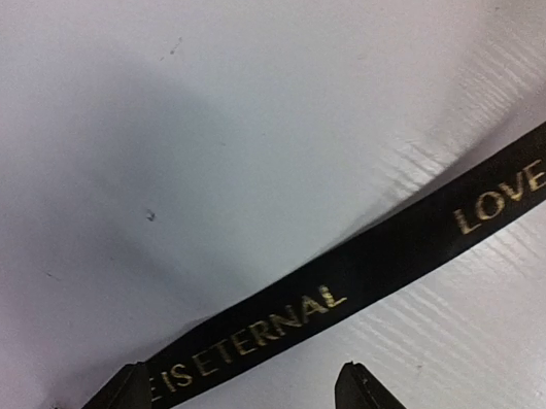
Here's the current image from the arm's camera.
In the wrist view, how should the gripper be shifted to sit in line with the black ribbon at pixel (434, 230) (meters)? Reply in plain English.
Translate 0.063 m to the right and 0.033 m up.

